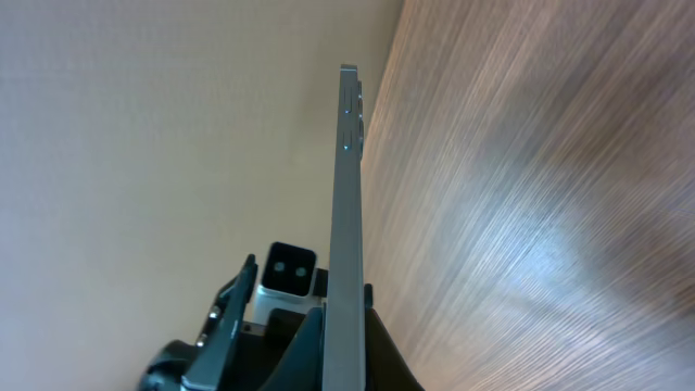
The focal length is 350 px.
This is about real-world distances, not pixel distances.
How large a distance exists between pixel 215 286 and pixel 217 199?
0.221m

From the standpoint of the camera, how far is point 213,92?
386mm

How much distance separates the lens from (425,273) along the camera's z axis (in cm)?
50.0

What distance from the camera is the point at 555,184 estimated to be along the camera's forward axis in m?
0.312

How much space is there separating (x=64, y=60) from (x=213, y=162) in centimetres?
18.3

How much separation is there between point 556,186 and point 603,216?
0.043 metres

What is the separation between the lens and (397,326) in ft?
1.956

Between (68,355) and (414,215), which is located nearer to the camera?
(414,215)

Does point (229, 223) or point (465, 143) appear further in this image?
point (229, 223)

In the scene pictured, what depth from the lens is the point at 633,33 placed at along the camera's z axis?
0.242 meters

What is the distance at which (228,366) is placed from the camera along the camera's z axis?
20.4cm

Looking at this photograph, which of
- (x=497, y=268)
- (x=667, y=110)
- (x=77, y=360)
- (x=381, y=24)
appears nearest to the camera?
(x=667, y=110)

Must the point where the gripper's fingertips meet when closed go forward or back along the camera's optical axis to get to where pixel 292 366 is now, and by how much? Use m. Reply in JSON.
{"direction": "back", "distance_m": 0.033}

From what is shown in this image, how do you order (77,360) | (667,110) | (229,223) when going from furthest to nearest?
(77,360)
(229,223)
(667,110)

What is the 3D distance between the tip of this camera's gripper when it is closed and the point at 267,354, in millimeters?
165

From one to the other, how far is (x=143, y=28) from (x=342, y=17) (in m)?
0.206

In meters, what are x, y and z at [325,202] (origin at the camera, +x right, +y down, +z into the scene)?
(-0.034, 0.015, 0.632)

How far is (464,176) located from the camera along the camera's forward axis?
40.0 cm

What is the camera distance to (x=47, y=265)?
1.397ft

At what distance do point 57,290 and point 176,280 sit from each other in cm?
15.4

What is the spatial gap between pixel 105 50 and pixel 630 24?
0.415m

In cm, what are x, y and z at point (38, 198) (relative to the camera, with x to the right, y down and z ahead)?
(-32.1, 0.4, 36.7)

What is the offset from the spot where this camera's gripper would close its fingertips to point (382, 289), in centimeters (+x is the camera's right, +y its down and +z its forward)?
(6.8, 13.0, 51.8)

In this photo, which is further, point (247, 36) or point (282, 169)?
point (282, 169)

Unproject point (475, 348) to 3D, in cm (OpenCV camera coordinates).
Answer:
(16.6, 19.5, 44.5)

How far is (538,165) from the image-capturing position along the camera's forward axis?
0.322m

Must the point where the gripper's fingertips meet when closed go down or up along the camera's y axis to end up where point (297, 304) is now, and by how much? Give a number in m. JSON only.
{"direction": "down", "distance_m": 0.052}
